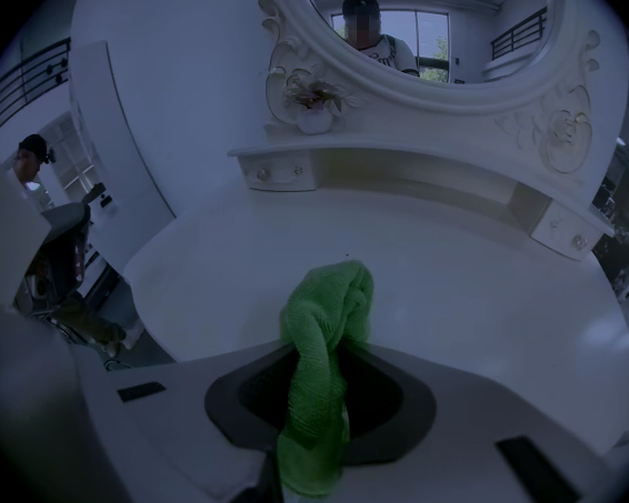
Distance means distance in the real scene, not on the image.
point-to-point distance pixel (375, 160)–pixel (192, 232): 372 millimetres.
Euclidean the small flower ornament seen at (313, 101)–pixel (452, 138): 241 millimetres.
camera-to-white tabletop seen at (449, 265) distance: 145 millimetres.
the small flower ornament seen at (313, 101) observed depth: 210 millimetres.
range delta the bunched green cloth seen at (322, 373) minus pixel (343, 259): -96 millimetres.
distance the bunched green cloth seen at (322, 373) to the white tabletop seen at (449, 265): 162 millimetres.
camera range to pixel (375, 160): 301 millimetres.
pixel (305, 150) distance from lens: 246 millimetres.
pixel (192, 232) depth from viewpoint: 268 millimetres.
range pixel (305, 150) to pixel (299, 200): 83 millimetres.
